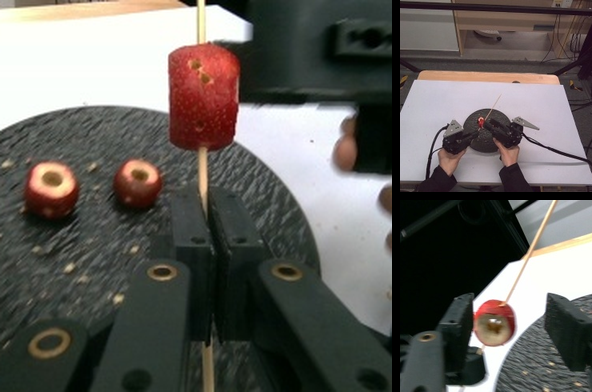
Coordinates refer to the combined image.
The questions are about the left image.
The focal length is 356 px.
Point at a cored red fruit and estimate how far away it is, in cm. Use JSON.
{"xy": [203, 97], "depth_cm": 8.6}
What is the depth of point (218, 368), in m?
0.150
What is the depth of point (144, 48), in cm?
40.2
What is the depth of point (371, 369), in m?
0.044
